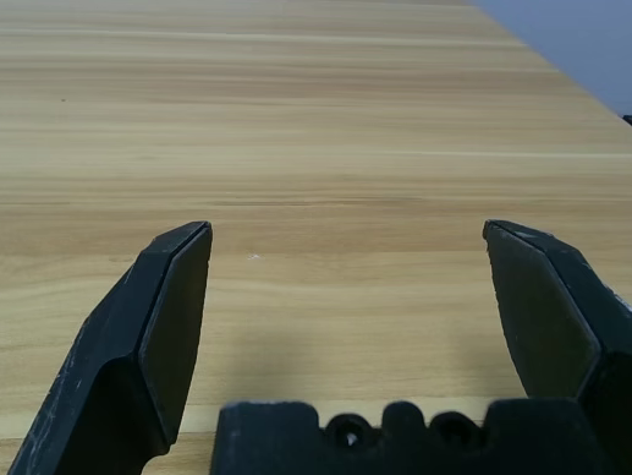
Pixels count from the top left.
Prompt: please estimate depth for the point at 380,110
In millimeters, please.
Response: 333

Prompt: please estimate depth for the point at 318,32
In millimeters, please.
Response: 467

Prompt: please estimate depth for the point at 569,269
In millimeters, please.
Response: 94

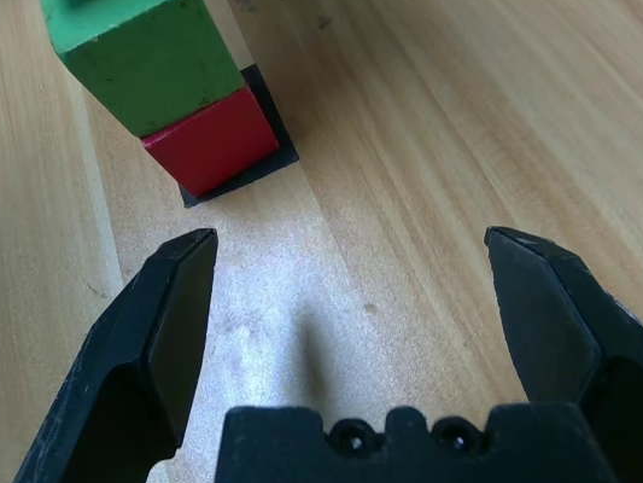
Prompt: please estimate depth for the point at 163,287
In millimeters, please.
Response: 94

Prompt: please estimate depth for the point at 274,387
In millimeters, please.
Response: 155

Prompt: please estimate depth for the point at 114,354
In millimeters, please.
Response: 80

